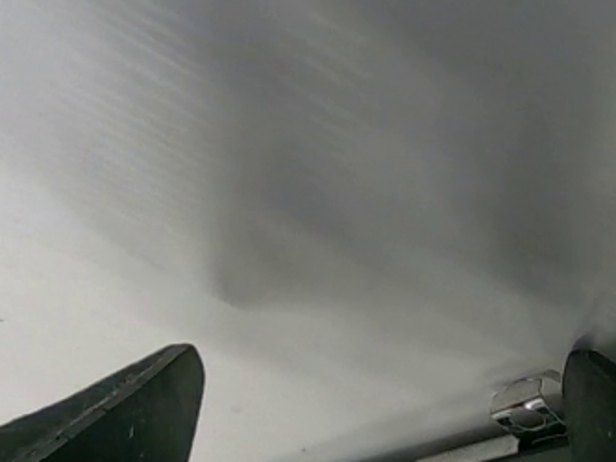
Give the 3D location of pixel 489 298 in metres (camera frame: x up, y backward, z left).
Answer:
(-0.013, -0.134, -0.034)

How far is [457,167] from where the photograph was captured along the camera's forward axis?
0.11 m

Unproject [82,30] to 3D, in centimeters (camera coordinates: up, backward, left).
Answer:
(3.0, -11.6, 3.4)

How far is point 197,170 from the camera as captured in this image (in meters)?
0.13

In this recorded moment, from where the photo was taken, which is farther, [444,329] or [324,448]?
[324,448]

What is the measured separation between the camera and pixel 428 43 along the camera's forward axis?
0.10 meters

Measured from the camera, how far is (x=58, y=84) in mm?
126

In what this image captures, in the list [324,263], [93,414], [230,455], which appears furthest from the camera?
[230,455]

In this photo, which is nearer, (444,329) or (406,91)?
(406,91)

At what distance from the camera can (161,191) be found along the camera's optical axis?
13.9 centimetres

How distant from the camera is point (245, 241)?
14.3cm

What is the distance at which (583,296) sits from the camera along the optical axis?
0.13 meters

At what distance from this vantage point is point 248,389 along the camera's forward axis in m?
0.19

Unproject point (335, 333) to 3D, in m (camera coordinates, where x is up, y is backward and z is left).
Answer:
(-0.022, -0.157, -0.006)

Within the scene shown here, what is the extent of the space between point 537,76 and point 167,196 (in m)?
0.07

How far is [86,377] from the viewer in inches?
8.20

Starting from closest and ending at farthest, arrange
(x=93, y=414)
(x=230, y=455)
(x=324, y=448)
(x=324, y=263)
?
(x=93, y=414)
(x=324, y=263)
(x=324, y=448)
(x=230, y=455)

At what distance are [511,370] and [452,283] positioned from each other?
0.096 feet

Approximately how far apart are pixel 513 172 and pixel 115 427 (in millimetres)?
71

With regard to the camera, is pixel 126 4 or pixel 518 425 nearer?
pixel 126 4

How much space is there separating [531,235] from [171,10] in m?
0.07

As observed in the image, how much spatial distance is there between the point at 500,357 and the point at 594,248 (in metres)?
0.04

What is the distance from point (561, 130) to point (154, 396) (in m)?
0.08
